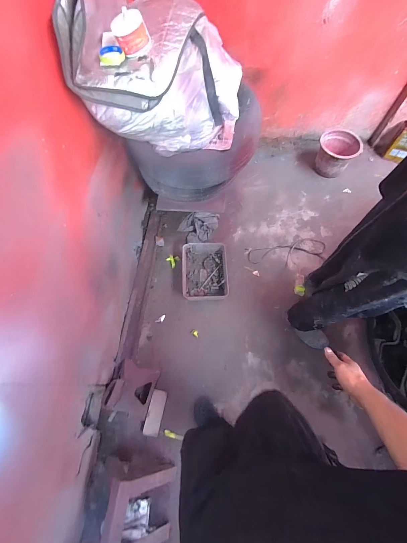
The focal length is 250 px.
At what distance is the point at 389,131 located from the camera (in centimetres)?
170.3

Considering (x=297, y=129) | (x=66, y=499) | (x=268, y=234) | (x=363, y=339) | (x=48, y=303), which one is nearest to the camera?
(x=48, y=303)

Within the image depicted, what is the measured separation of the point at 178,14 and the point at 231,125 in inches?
16.08

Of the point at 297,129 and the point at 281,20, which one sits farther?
the point at 297,129

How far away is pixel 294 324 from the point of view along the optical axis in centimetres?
128.9

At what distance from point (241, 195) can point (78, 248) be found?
111.2 cm

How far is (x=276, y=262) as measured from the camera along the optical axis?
1.545 meters

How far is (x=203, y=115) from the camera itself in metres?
1.003

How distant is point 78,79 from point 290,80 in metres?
1.365

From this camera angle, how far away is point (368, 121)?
5.683 feet

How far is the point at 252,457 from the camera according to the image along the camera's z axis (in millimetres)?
531

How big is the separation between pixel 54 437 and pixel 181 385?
59.9 cm

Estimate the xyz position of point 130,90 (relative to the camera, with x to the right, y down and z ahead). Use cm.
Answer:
(-23.2, -57.4, 79.2)

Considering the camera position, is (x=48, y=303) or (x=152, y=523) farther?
(x=152, y=523)

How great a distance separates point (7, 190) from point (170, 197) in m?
0.783

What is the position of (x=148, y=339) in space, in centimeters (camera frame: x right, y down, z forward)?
(-30.8, 38.1, 139.7)

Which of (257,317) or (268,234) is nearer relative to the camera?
(257,317)

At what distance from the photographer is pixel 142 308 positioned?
1.454 meters

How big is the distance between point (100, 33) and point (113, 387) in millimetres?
1304

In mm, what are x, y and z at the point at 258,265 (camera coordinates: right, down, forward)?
(339, -36, 1549)

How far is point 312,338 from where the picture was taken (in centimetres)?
141.7

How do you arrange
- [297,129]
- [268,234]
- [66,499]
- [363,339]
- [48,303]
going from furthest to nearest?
[297,129]
[268,234]
[363,339]
[66,499]
[48,303]

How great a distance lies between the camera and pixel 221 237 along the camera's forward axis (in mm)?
1629
